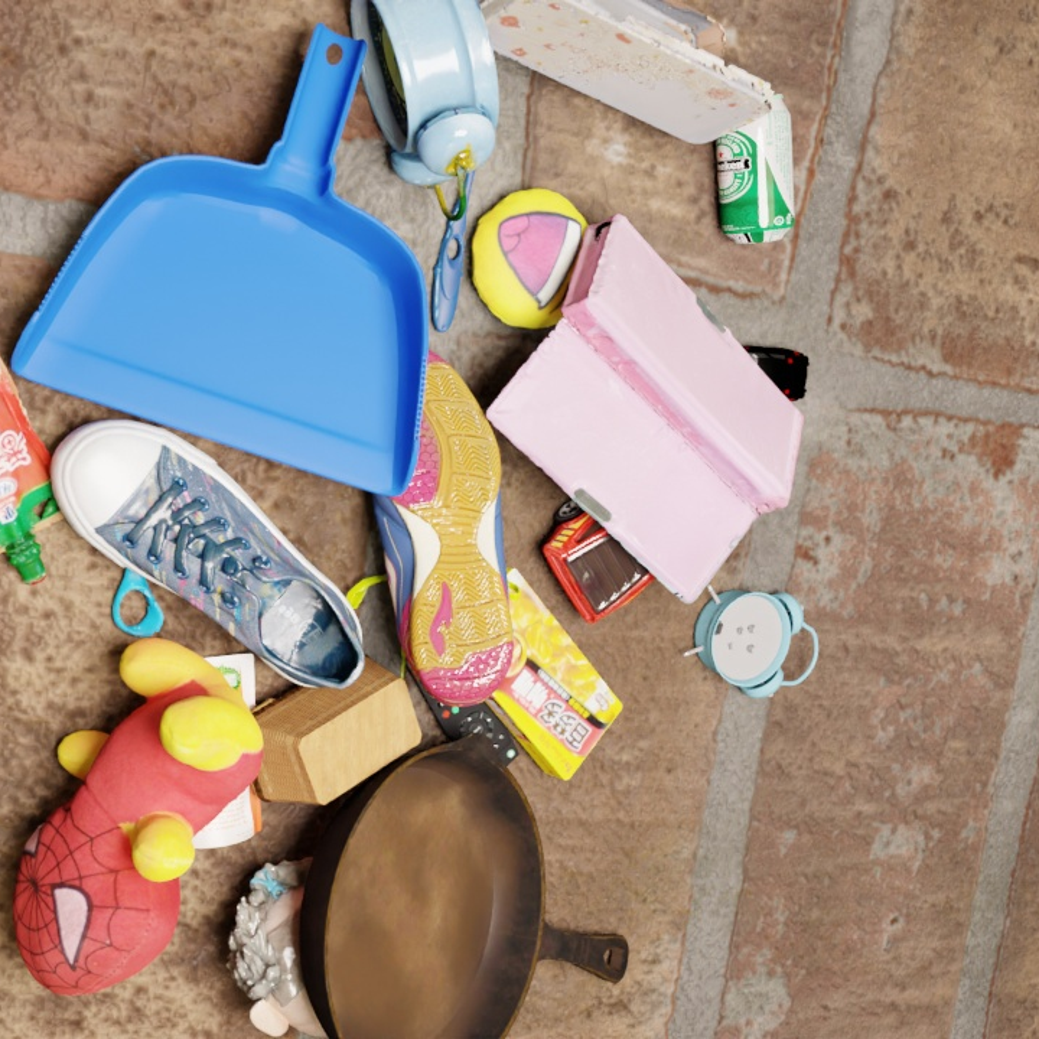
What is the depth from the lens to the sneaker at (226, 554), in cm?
80.7
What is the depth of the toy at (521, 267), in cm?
90.2
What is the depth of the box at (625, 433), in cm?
90.3
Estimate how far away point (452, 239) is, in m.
0.882
